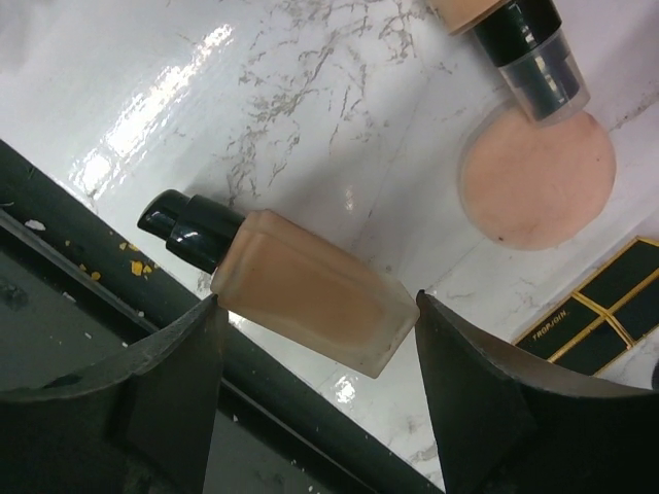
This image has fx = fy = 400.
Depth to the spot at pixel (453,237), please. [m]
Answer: The spot at pixel (453,237) sits about 0.17 metres away.
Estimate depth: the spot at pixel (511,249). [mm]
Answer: 174 millimetres from the camera.
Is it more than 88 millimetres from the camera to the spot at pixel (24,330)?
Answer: Yes
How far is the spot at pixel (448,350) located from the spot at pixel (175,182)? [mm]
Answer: That's roughly 115 millimetres.
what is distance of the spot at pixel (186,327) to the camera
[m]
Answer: Looks like 0.11 metres.
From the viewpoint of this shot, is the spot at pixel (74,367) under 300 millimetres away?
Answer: Yes
